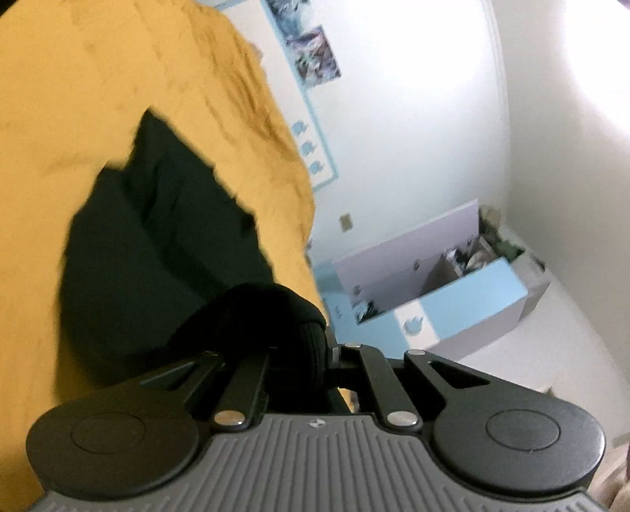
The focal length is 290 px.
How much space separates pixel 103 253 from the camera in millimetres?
179

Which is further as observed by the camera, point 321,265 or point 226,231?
point 321,265

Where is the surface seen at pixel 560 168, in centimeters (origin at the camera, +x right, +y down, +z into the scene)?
(200.4, -77.5, 172.3)

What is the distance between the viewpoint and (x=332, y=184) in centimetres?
228.0

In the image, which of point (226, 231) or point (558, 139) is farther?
point (558, 139)

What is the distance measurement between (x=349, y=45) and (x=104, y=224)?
81.20 inches

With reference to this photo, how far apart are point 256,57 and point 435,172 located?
1.73 m

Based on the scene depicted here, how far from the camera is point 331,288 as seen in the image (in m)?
2.56

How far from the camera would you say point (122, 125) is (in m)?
0.28

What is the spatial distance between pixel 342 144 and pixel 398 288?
134.1 cm

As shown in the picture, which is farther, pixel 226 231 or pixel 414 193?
pixel 414 193

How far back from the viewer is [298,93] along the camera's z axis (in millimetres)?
1756

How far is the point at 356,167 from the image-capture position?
7.286ft

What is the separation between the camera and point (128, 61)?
312 millimetres

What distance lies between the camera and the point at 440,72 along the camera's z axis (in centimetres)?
178.6

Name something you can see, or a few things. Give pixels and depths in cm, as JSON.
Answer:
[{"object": "black garment", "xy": [157, 256], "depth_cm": 27.3}, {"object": "yellow bedcover", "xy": [98, 79], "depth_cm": 22.9}]

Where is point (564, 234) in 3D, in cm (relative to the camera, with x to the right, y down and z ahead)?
(224.4, -24.9, 197.7)

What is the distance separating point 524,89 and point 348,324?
247.2cm
